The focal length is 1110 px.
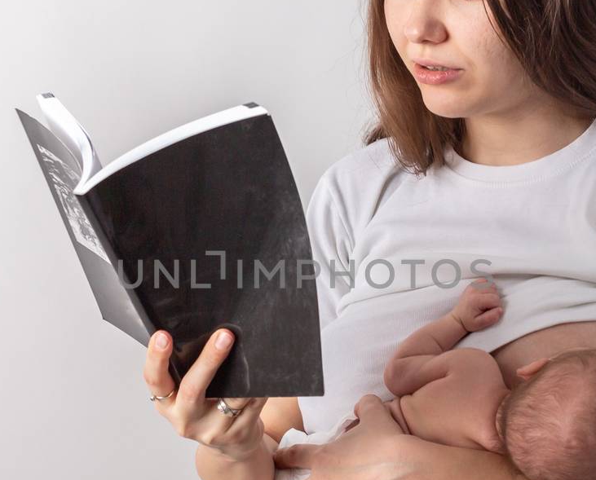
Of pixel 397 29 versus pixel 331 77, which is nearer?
pixel 397 29

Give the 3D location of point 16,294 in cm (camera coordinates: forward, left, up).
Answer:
(212, 54, -10)

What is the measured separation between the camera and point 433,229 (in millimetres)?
1453

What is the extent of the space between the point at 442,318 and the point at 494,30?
363mm

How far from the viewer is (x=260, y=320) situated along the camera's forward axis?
1143 mm

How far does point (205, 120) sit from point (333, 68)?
1.07 meters

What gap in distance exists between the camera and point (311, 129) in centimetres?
213

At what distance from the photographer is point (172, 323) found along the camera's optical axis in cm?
115

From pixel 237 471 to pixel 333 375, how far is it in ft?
0.68

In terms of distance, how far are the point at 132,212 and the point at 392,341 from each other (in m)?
0.52

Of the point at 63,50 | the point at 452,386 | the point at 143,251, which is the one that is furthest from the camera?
the point at 63,50

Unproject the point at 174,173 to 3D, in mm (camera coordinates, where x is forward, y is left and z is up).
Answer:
(1060, 118, 63)

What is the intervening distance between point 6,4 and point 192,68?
35 cm

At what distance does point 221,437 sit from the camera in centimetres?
126

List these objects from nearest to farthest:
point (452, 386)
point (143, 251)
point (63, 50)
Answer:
point (143, 251), point (452, 386), point (63, 50)

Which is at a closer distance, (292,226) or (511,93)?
(292,226)

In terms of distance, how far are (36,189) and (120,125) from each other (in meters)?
0.20

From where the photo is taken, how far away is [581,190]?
133 centimetres

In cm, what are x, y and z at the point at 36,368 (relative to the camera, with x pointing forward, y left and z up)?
(216, 51, -25)

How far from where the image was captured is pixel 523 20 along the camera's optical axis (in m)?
1.27

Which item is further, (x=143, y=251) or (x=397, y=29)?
(x=397, y=29)

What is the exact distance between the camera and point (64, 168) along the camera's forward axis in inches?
47.2

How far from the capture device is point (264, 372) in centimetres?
116
